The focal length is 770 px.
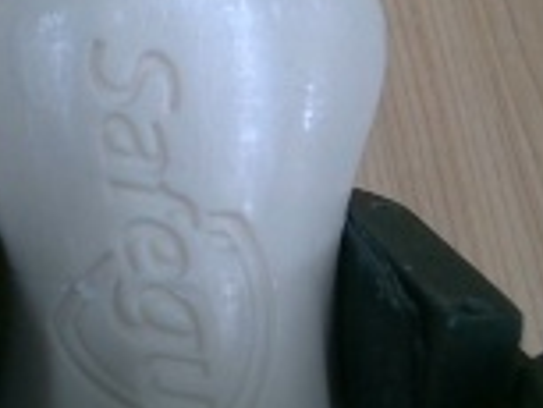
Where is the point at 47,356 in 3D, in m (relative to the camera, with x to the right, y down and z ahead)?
(-0.021, 0.014, 0.070)

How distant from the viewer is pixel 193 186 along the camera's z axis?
0.069m

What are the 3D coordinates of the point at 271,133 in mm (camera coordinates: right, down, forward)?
(0, -7, 73)

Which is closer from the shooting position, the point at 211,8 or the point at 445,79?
the point at 211,8

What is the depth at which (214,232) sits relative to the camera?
0.070 meters

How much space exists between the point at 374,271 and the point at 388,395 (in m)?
0.012

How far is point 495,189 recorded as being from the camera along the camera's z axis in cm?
19.2

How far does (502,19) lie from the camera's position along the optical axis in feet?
0.643

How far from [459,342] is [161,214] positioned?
0.028 metres

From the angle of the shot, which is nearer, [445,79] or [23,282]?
[23,282]

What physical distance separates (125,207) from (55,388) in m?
0.018

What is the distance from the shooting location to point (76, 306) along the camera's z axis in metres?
0.069

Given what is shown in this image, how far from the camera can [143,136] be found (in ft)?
0.223

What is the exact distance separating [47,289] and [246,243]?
19mm

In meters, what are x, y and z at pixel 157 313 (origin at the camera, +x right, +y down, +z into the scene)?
(-0.010, 0.010, 0.069)

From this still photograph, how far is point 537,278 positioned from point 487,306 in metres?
0.126

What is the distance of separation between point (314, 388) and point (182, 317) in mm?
17

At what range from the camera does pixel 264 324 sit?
0.240ft

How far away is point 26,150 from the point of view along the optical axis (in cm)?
6.8

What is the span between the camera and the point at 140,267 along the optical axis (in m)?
0.069
